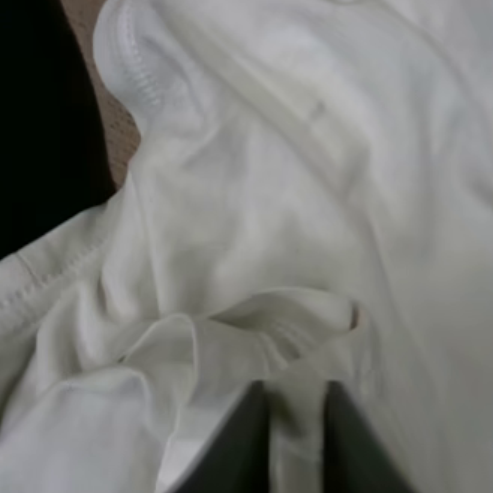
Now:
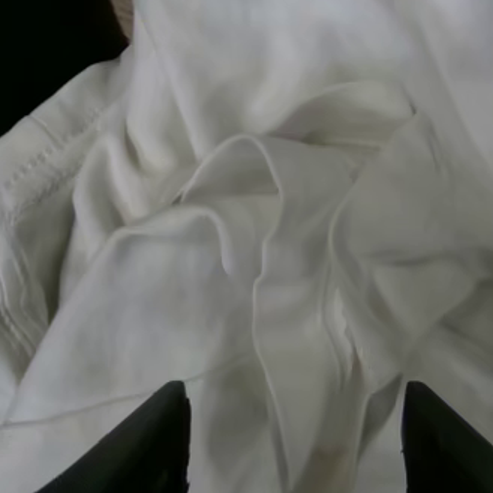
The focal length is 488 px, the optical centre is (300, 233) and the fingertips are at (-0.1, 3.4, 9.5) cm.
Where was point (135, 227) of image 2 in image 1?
[77, 379]
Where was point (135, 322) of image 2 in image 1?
[60, 469]
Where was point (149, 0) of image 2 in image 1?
[143, 173]
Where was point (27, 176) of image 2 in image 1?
[2, 311]
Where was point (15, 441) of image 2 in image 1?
out of view
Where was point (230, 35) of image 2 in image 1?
[207, 210]
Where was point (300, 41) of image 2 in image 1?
[266, 222]
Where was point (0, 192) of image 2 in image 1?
out of view
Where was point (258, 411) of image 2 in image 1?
out of view
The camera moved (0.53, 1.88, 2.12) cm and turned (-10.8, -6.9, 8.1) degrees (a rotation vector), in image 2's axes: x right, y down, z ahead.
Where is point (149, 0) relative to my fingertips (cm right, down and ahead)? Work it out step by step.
Match in image 1: (143, 173)
Lens distortion: small
Corrected for the turn = (143, 173) rotated by (10.8, 6.9, -8.1) degrees = (188, 99)
Disparity in y = 99 - 0 = 99 px
Pixels from centre = 99 - 233 = -134 px
Depth = (focal length * move down - pixels from centre * move ahead) / disparity = (488 * 1.88 - (-134) * 2.12) / 99 = (917.44 - (-284.08)) / 99 = 1201.52 / 99 = 12.1 cm
Right of the camera = (x - centre x) * depth / focal length = (149 - 300) * 12.1 / 488 = -3.7 cm
Down from the camera = (y - centre y) * depth / focal length = (0 - 233) * 12.1 / 488 = -5.8 cm
Offset = (right, down, depth) - fingertips = (-3.7, -5.8, 12.1) - (-0.1, 3.4, 9.5) = (-3.6, -9.2, 2.6) cm
Between the fingers? no
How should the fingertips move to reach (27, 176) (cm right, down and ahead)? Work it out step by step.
Match in image 1: (2, 311)
Lens distortion: small
Corrected for the turn = (2, 311) rotated by (10.8, 6.9, -8.1) degrees = (88, 251)
Disparity in y = 251 - 176 = 75 px
Pixels from centre = 251 - 233 = 18 px
Depth = (focal length * move down - pixels from centre * move ahead) / disparity = (488 * 1.88 - 18 * 2.12) / 75 = (917.44 - 38.16) / 75 = 879.28 / 75 = 11.7 cm
Right of the camera = (x - centre x) * depth / focal length = (27 - 300) * 11.7 / 488 = -6.5 cm
Down from the camera = (y - centre y) * depth / focal length = (176 - 233) * 11.7 / 488 = -1.4 cm
Offset = (right, down, depth) - fingertips = (-6.5, -1.4, 11.7) - (-0.1, 3.4, 9.5) = (-6.4, -4.8, 2.2) cm
Between the fingers? no
